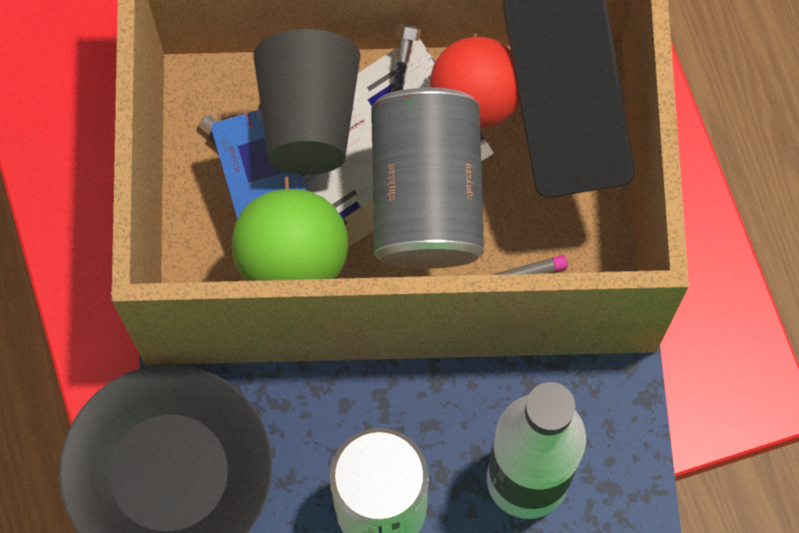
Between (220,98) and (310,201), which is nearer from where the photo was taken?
(310,201)

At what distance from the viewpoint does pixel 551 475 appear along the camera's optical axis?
49.15 inches

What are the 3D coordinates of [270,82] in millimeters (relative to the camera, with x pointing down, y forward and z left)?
(-128, 1332, 90)

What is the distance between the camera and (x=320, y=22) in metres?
1.442

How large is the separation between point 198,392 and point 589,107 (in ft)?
1.158

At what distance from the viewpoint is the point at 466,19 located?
1444 mm

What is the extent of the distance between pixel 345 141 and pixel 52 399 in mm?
840

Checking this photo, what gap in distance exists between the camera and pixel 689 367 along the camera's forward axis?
142.0cm

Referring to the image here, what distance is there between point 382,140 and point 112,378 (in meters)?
0.296

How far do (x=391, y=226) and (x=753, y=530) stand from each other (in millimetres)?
903

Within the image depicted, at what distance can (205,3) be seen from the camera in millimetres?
1406

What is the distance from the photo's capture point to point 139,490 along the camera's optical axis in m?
1.389

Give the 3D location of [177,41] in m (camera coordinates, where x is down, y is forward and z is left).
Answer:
(-0.173, 1.469, 0.170)

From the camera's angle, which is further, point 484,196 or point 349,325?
point 484,196

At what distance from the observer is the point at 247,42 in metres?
1.473

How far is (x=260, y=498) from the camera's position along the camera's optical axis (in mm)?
1371

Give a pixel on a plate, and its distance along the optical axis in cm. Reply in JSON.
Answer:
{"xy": [166, 455], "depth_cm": 139.7}

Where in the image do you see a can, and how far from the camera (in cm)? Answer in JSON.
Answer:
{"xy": [427, 178], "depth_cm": 126.0}

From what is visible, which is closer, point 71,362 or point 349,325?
point 349,325
